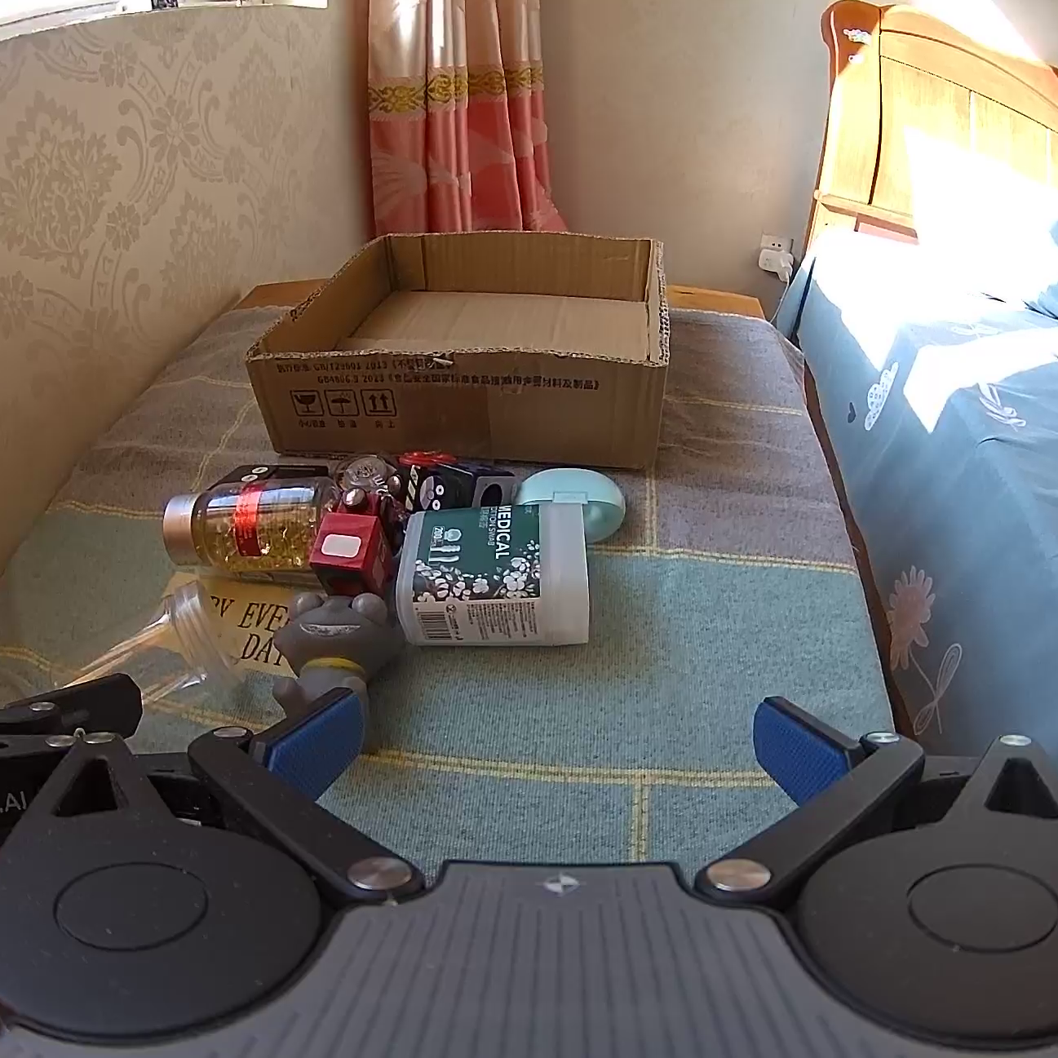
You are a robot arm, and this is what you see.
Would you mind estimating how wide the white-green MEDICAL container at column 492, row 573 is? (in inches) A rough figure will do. 3 inches
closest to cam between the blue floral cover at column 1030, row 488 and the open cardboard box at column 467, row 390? the open cardboard box
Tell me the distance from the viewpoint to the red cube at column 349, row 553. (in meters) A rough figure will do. 0.26 meters
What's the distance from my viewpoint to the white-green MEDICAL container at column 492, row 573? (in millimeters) 257 millimeters
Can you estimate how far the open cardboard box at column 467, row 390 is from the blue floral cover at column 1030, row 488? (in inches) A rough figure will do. 25 inches
